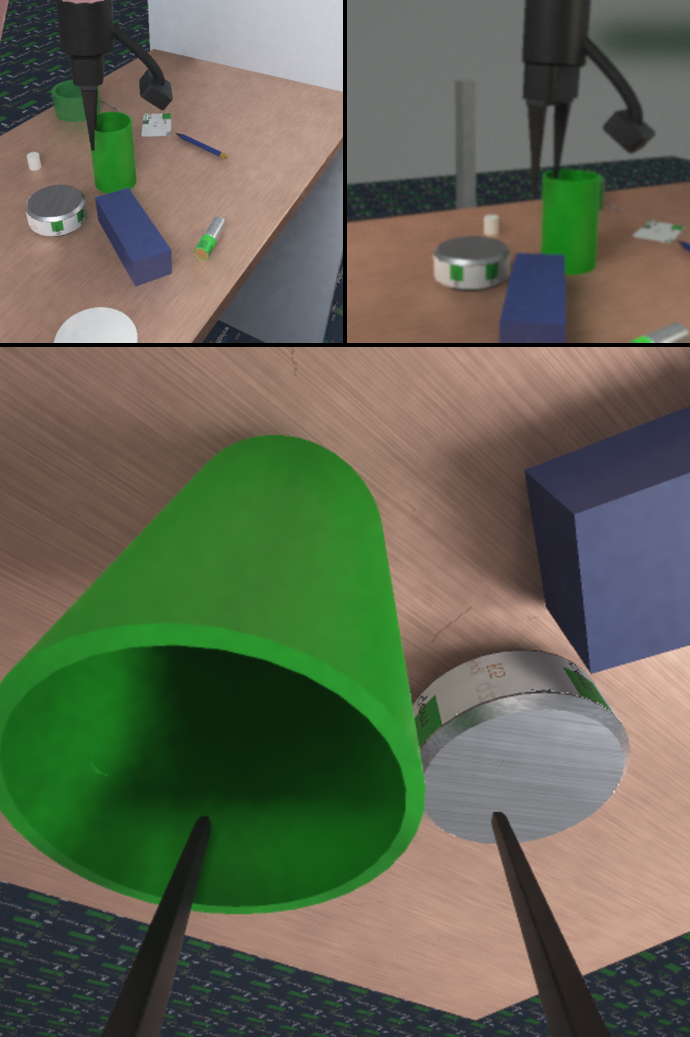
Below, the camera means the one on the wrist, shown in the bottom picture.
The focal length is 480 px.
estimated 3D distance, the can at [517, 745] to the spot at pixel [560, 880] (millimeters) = 168
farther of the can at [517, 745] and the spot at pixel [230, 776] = can at [517, 745]
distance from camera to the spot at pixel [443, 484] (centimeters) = 15.0
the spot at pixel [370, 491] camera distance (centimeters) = 15.1
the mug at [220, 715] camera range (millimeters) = 135
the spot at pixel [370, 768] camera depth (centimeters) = 10.4
